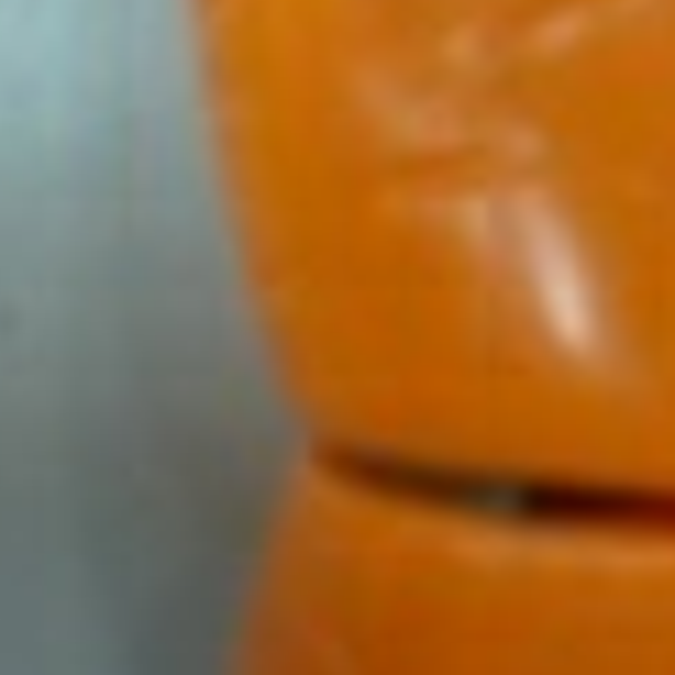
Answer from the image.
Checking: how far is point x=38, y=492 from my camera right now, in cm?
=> 8.4
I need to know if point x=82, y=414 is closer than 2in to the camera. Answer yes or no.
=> No
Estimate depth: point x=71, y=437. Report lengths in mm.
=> 83
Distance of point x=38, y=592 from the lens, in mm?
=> 85
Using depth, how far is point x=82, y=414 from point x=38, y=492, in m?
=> 0.005
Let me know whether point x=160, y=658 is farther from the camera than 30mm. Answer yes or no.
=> Yes
